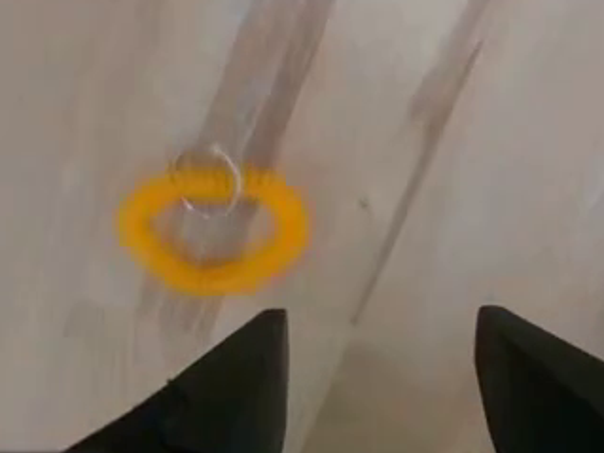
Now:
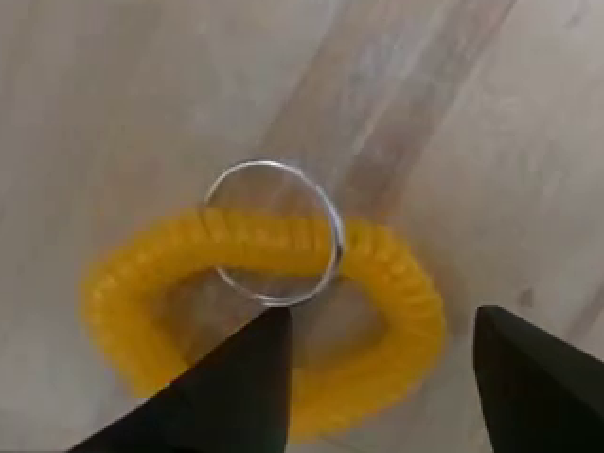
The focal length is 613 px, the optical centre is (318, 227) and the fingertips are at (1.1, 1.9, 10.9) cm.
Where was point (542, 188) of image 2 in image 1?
[357, 142]
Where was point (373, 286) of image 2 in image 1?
[270, 204]
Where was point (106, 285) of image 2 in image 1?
[127, 218]
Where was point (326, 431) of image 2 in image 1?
[245, 289]
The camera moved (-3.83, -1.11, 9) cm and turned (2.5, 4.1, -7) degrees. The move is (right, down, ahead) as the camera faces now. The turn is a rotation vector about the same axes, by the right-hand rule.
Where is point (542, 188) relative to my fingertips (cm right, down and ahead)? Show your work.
In image 1: (357, 142)
Lens distortion: small
Corrected for the turn = (357, 142) rotated by (-2.5, -4.1, 7) degrees = (321, 172)
Parallax in x = 321 - 542 = -221 px
Pixels from centre = 321 - 318 = 3 px
Depth = (focal length × move right - pixels from centre × move ahead) / parallax = (613 × (-3.83) - 3 × 9) / (-221) = (-2347.79 - 27) / (-221) = -2374.79 / (-221) = 10.7 cm
Right of the camera = (x - centre x) × depth / focal length = (542 - 318) × 10.7 / 613 = 3.9 cm
Down from the camera = (y - centre y) × depth / focal length = (188 - 227) × 10.7 / 613 = -0.7 cm
From the fingertips = (right, down, depth) - fingertips = (3.9, -0.7, 10.7) - (1.1, 1.9, 10.9) = (2.8, -2.6, -0.2) cm
If I closed now, would that point be between the fingertips? no
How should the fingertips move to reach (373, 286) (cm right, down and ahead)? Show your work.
In image 1: (270, 204)
Lens distortion: small
Corrected for the turn = (270, 204) rotated by (-2.5, -4.1, 7) degrees = (227, 222)
Parallax in x = 227 - 373 = -146 px
Pixels from centre = 227 - 318 = -91 px
Depth = (focal length × move right - pixels from centre × move ahead) / parallax = (613 × (-3.83) - (-91) × 9) / (-146) = (-2347.79 - (-819)) / (-146) = -1528.79 / (-146) = 10.5 cm
Right of the camera = (x - centre x) × depth / focal length = (373 - 318) × 10.5 / 613 = 0.9 cm
Down from the camera = (y - centre y) × depth / focal length = (286 - 227) × 10.5 / 613 = 1.0 cm
From the fingertips = (right, down, depth) - fingertips = (0.9, 1.0, 10.5) - (1.1, 1.9, 10.9) = (-0.2, -0.9, -0.4) cm
If I closed now, would that point be between the fingertips? yes
